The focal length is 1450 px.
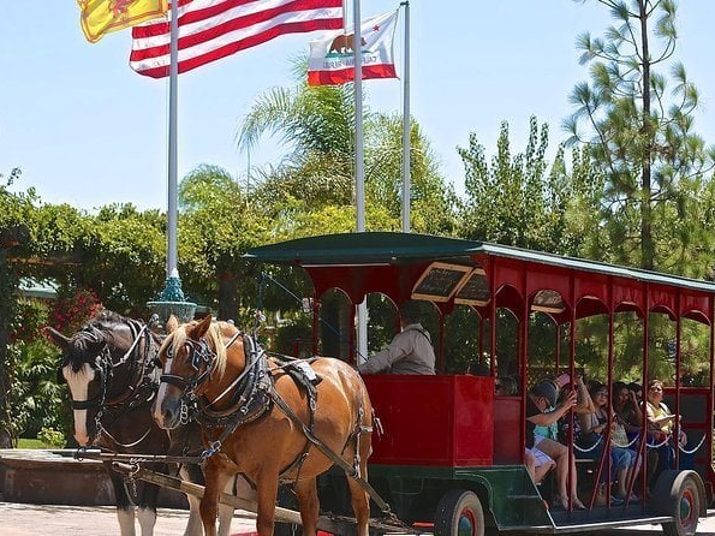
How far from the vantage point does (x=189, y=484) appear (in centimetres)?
1066

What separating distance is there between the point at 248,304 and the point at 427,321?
3.04 metres

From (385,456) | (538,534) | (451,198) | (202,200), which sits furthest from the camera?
(202,200)

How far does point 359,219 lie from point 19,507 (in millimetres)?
6669

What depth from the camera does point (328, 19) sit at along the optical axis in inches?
783

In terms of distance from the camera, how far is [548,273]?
42.2 feet

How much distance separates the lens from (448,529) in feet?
37.3

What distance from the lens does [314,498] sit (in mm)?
11047

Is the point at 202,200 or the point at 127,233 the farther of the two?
the point at 202,200

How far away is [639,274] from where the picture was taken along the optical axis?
547 inches

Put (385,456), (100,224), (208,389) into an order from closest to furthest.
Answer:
(208,389)
(385,456)
(100,224)

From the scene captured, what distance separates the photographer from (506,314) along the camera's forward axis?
24605 mm

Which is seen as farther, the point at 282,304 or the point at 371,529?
the point at 282,304

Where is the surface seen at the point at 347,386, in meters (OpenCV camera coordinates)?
(-0.07, 0.91, 11.14)

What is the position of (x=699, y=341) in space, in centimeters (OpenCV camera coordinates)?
(515, 111, 2179)

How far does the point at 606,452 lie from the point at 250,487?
3.98m

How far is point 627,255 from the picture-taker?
73.3 ft

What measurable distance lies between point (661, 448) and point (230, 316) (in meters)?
9.82

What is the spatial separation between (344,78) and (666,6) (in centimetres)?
505

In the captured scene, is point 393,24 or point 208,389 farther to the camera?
point 393,24

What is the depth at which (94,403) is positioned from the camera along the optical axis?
1085 centimetres

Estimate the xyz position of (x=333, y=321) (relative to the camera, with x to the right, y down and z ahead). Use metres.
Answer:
(-0.34, 0.76, 20.55)

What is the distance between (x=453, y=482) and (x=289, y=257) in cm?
229
